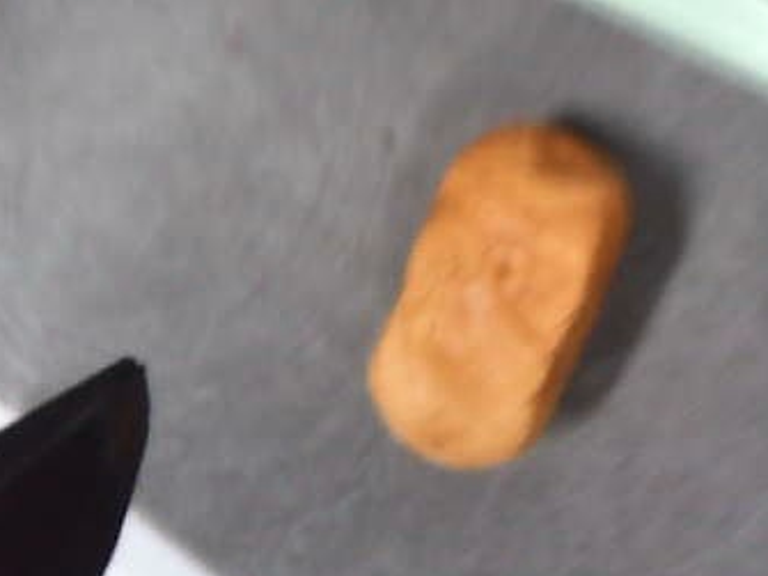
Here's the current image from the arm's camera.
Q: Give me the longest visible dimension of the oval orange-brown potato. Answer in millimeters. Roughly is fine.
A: ~94 millimetres
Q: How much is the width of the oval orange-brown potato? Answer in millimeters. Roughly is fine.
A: ~50 millimetres
